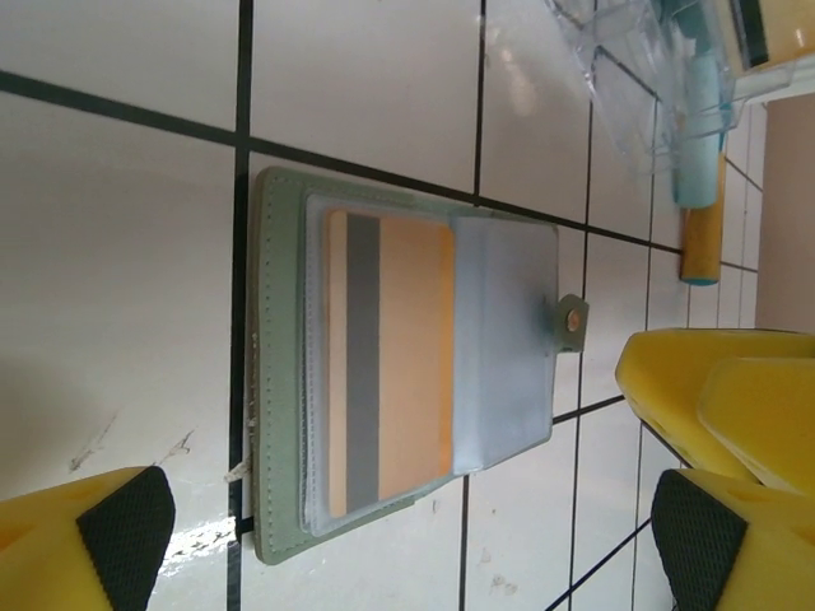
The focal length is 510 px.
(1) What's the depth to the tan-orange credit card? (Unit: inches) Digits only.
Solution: 6.2
